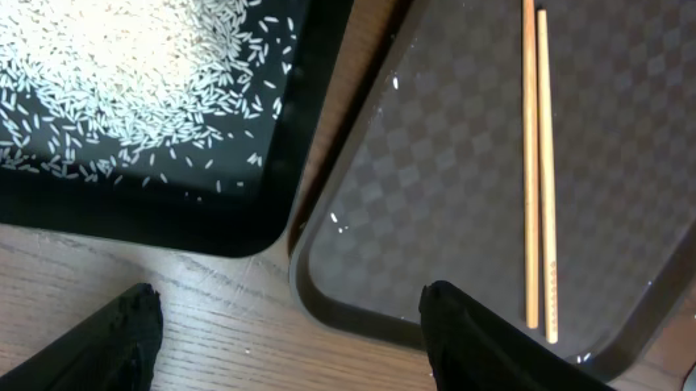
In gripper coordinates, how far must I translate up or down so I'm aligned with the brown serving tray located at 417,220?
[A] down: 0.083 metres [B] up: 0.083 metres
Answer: A
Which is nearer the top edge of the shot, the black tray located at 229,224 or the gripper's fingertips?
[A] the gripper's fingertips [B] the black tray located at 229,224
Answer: B
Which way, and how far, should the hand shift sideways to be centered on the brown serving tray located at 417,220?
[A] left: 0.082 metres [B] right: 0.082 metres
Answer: B
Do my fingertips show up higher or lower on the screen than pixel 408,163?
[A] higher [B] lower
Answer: B
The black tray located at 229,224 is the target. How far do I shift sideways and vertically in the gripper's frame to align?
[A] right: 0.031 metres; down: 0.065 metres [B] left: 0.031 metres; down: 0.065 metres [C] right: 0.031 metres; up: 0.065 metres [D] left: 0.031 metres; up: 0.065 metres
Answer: B
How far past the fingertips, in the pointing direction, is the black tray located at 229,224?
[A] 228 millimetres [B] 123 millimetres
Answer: B
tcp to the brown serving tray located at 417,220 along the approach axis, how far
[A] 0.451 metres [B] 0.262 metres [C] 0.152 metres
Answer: C
